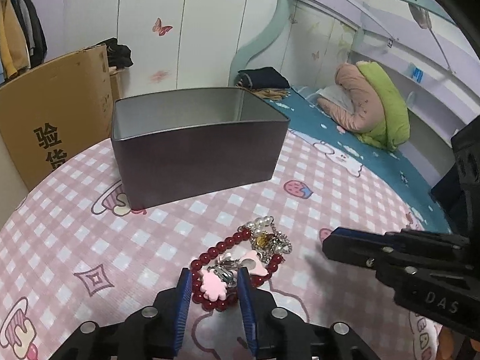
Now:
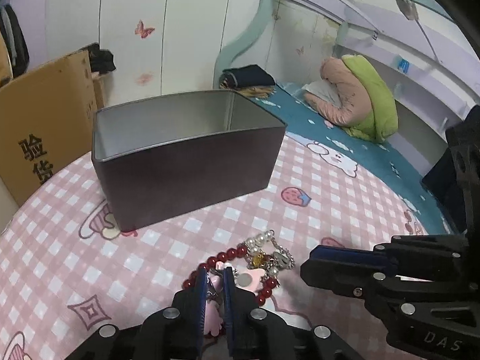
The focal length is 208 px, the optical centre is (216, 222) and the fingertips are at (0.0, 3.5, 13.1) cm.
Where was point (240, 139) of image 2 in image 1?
[246, 129]
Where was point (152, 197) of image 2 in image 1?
[163, 178]
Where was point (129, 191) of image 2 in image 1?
[142, 170]
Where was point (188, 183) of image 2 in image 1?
[197, 167]
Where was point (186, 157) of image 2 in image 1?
[197, 142]
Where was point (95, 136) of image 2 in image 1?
[115, 120]
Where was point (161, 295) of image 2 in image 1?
[163, 267]
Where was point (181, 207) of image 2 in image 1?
[189, 191]
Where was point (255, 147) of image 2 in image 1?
[260, 138]
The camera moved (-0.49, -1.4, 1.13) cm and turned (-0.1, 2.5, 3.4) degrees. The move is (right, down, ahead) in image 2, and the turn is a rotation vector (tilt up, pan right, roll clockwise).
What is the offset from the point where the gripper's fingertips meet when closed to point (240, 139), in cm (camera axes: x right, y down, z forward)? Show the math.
Same point in image 1: (246, 129)
Lens distortion: too large to triangulate
Depth by eye ≈ 13.3 cm
Right of the camera ≈ 1.6 cm
Down from the camera ≈ -5.7 cm
Offset = (right, down, depth) - fingertips = (1.6, -5.7, 13.3) - (0.0, 3.5, 13.1) = (1.6, -9.2, 0.2) cm
Between the fingers? no
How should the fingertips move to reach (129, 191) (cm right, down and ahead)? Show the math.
Same point in image 1: (142, 170)
Lens distortion: too large to triangulate
Depth by eye ≈ 12.3 cm
Right of the camera ≈ -5.6 cm
Down from the camera ≈ -1.9 cm
Offset = (right, down, depth) - fingertips = (-5.6, -1.9, 12.3) - (0.0, 3.5, 13.1) = (-5.6, -5.4, -0.8) cm
Between the fingers? no
